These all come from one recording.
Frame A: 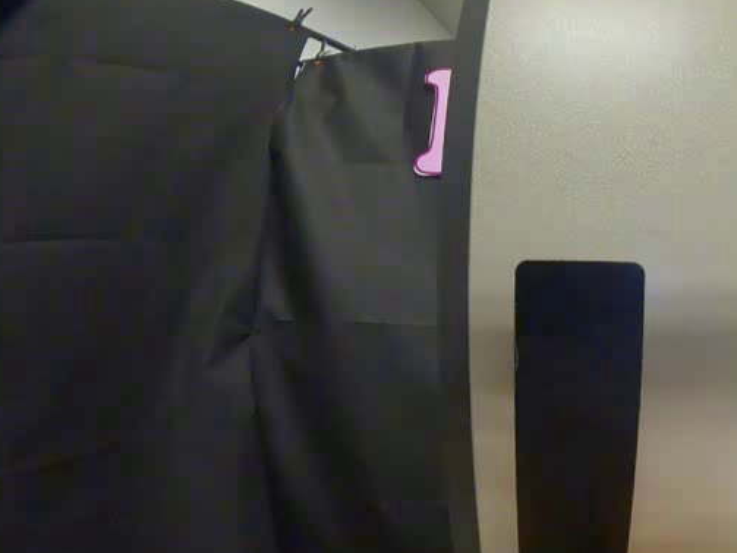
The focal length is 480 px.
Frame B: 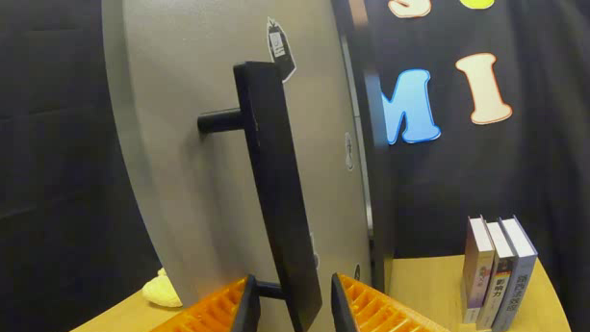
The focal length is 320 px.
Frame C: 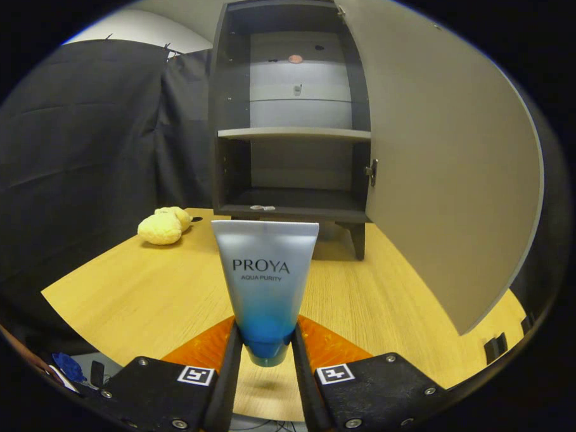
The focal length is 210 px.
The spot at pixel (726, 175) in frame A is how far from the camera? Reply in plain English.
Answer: The camera depth at the spot at pixel (726, 175) in frame A is 11.3 cm.
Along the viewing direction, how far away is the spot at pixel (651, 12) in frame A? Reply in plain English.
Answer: By my estimate, the spot at pixel (651, 12) in frame A is 12.8 cm from the camera.
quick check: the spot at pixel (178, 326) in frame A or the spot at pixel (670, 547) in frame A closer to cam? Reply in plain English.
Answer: Between the spot at pixel (670, 547) in frame A and the spot at pixel (178, 326) in frame A, the nearer to the camera turns out to be the spot at pixel (670, 547) in frame A.
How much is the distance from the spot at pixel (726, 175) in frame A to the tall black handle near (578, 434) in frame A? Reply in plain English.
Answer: The actual distance between the spot at pixel (726, 175) in frame A and the tall black handle near (578, 434) in frame A is close to 10.0 cm.
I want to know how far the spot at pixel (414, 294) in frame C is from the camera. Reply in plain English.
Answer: The camera is separated from the spot at pixel (414, 294) in frame C by 34.3 cm.
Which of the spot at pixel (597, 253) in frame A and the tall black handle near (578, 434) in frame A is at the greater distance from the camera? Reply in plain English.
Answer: Comparing the spot at pixel (597, 253) in frame A with the tall black handle near (578, 434) in frame A, the object at greater depth is the spot at pixel (597, 253) in frame A.
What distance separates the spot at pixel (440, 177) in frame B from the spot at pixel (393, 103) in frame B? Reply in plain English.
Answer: A straight line from the spot at pixel (440, 177) in frame B to the spot at pixel (393, 103) in frame B would be 34.0 cm long.
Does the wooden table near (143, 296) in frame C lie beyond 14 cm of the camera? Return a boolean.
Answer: true
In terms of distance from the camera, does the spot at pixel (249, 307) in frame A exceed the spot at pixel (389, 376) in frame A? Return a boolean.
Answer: true
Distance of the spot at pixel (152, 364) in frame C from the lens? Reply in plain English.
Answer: The distance from the camera to the spot at pixel (152, 364) in frame C comes out to 5.3 cm.
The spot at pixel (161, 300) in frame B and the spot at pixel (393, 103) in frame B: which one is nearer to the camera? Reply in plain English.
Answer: The nearer to the camera, of the spot at pixel (161, 300) in frame B and the spot at pixel (393, 103) in frame B, is the spot at pixel (161, 300) in frame B.
